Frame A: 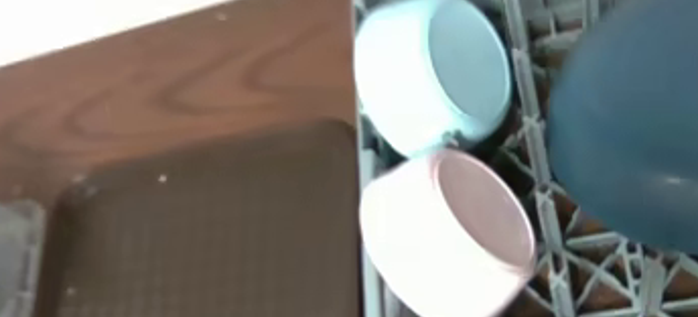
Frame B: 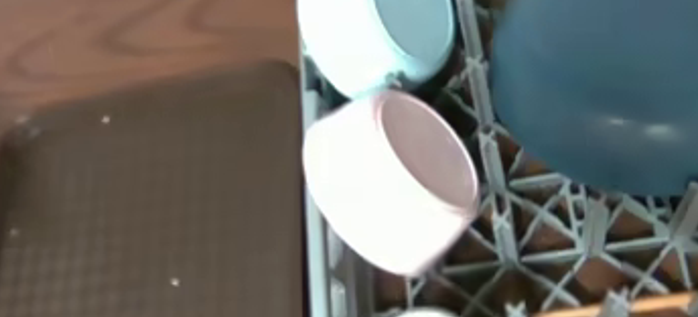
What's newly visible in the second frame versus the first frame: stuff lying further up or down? Down.
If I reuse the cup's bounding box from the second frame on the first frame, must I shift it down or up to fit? Down.
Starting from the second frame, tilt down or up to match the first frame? Up.
